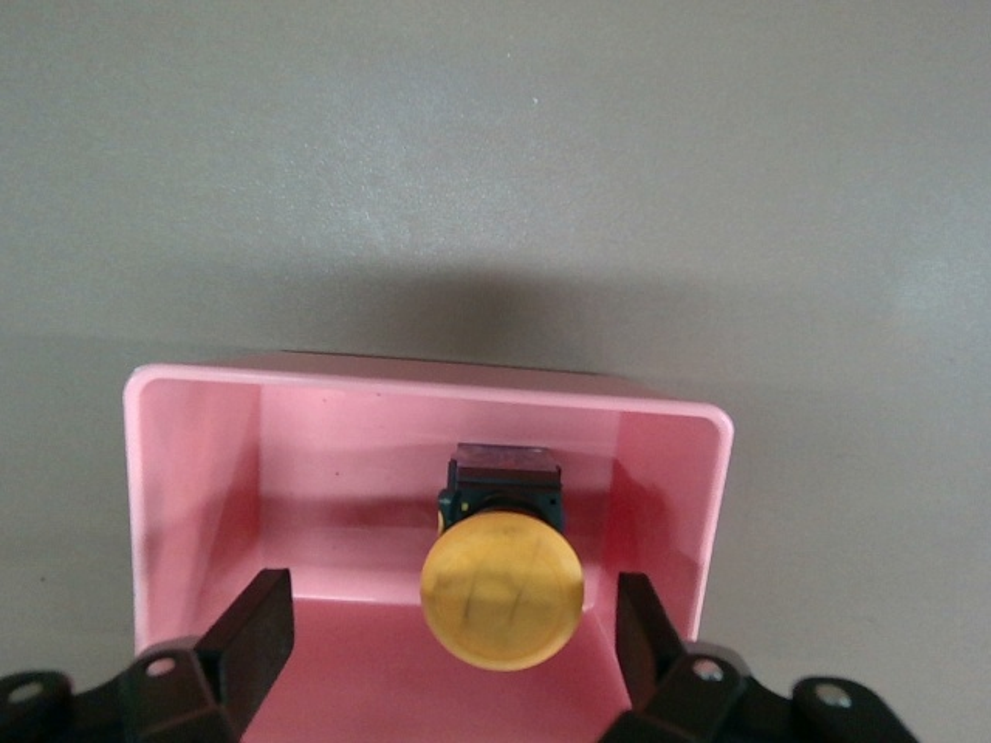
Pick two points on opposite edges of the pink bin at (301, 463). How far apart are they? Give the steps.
True span ≈ 14.4 cm
Opposite edges: (133, 547), (711, 547)
Span in the image = 711 - 133 = 578 px
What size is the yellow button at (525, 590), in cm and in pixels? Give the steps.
True span ≈ 3.8 cm
Opposite edges: (421, 590), (582, 590)
Span in the image = 582 - 421 = 161 px
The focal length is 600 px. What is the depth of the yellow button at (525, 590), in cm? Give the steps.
Distance = focal length * true span / span in the image = 600 * 3.8 / 161 = 14.2 cm
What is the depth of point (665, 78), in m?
0.20
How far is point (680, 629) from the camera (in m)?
0.17
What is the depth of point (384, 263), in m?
0.20
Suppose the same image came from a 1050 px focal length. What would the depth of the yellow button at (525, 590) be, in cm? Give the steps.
Distance = focal length * true span / span in the image = 1050 * 3.8 / 161 = 24.8 cm
